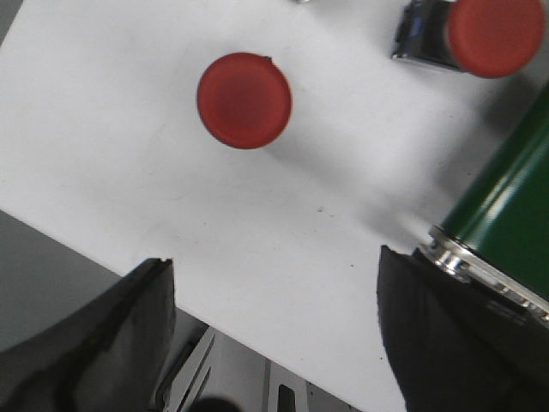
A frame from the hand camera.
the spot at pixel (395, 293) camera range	11.0cm
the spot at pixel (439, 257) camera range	19.5cm
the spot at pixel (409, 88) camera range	24.2cm
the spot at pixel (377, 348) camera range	28.7cm
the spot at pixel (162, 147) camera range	24.6cm
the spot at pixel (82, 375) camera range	6.4cm
